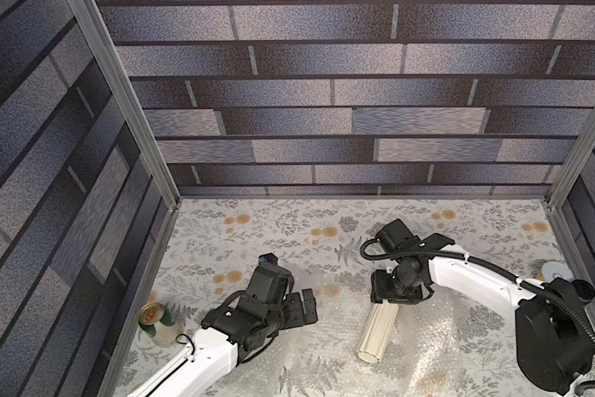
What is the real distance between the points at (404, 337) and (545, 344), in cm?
46.0
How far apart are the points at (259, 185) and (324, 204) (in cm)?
21.3
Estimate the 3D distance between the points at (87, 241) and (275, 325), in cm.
49.0
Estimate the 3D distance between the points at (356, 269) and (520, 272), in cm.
44.1
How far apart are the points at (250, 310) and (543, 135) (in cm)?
93.6
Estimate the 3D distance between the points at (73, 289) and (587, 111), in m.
1.288
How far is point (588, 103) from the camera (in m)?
1.033
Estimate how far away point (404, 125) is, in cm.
108.6
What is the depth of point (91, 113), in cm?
88.0
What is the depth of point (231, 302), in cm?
65.1
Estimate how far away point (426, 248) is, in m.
0.687
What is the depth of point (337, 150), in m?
1.148
